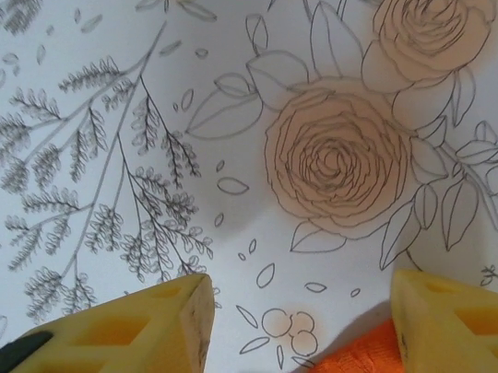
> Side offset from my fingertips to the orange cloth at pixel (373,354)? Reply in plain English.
The lateral shift required before the jaws line up with the orange cloth at pixel (373,354) is 0.019 meters to the right.
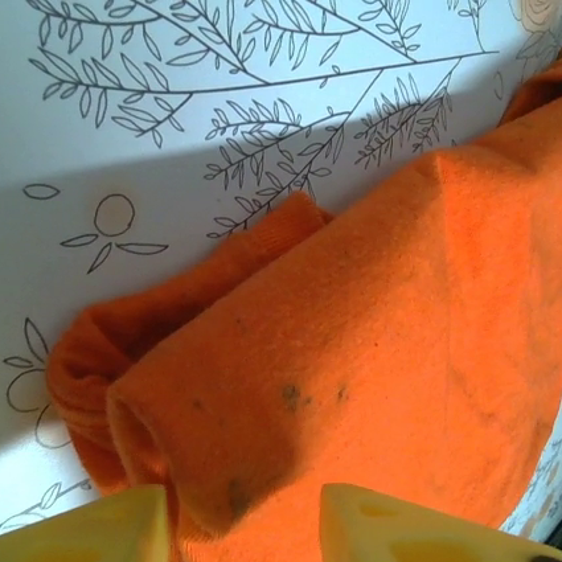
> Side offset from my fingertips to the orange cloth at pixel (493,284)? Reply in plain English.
The lateral shift required before the jaws line up with the orange cloth at pixel (493,284) is 0.084 meters to the right.
